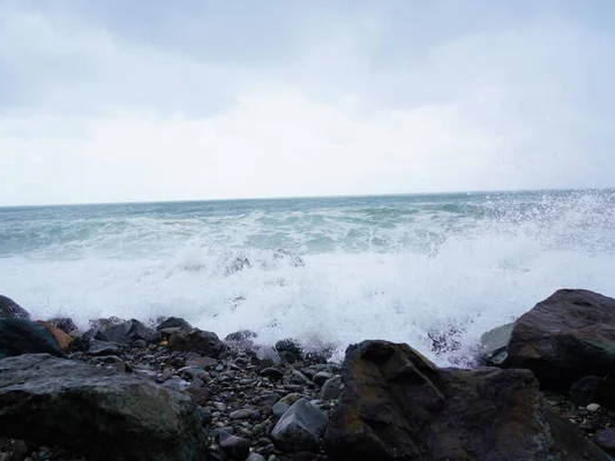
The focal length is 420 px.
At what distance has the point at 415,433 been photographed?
2.11m

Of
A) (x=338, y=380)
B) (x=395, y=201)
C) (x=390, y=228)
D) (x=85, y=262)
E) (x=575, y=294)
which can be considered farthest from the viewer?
(x=395, y=201)

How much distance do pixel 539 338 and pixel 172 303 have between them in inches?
201

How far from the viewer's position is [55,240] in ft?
49.0

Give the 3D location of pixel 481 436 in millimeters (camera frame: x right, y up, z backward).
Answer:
(850, -1006, -2072)

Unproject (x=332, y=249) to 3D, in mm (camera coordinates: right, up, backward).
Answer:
(718, -545, -11992)

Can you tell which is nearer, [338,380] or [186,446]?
[186,446]

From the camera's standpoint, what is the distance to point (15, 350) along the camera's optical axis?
3.29 metres

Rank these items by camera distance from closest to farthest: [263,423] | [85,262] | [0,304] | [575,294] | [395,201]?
1. [263,423]
2. [575,294]
3. [0,304]
4. [85,262]
5. [395,201]

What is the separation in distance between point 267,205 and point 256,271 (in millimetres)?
27165

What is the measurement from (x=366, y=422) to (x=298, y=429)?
1.47 ft

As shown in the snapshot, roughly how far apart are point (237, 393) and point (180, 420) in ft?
4.45

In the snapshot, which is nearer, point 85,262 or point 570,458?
point 570,458

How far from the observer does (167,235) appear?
1433cm

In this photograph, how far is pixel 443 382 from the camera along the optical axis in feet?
7.82

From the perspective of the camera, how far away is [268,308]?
230 inches

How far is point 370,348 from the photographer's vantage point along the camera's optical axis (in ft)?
8.12

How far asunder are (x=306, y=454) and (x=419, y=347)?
2.64m

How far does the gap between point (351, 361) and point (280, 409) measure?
73 cm

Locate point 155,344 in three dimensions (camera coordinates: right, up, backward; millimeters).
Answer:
(-1871, -1396, -5100)

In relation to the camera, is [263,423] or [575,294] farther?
[575,294]

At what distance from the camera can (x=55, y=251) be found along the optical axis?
1301cm

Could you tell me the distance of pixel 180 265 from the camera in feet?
29.4
